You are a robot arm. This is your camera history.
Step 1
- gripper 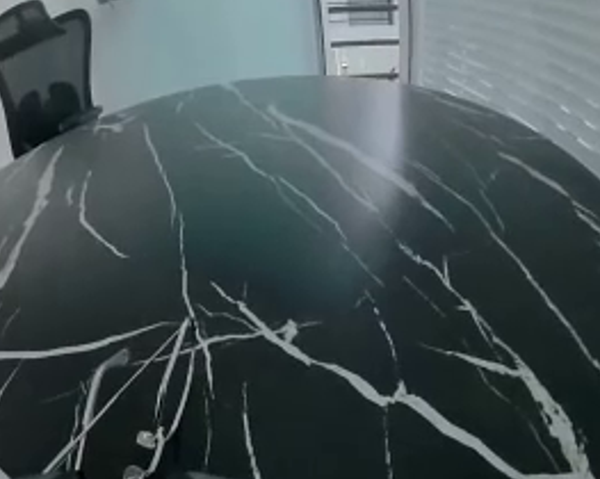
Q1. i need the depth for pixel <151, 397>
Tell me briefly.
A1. Depth: 0.15 m.

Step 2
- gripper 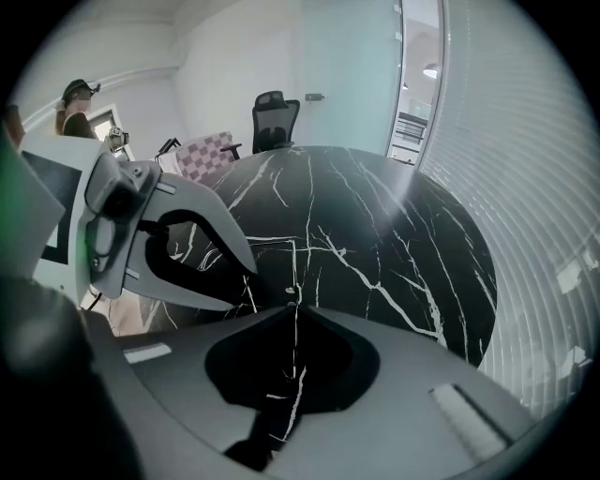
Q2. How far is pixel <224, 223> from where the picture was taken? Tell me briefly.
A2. Around 0.10 m.

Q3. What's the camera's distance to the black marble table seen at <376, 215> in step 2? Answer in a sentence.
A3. It's 0.24 m away.

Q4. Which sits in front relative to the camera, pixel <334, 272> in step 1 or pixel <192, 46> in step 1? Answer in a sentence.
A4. Pixel <334, 272> in step 1 is nearer.

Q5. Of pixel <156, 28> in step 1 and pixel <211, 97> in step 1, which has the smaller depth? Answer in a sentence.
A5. Pretty sure it's pixel <211, 97> in step 1.

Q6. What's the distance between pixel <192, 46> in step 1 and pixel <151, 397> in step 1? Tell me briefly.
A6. About 1.70 m.

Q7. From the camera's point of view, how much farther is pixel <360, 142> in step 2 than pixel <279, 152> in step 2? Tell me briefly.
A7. Around 0.80 m, I think.

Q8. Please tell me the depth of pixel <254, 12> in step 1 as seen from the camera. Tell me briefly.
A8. 1.49 m from the camera.

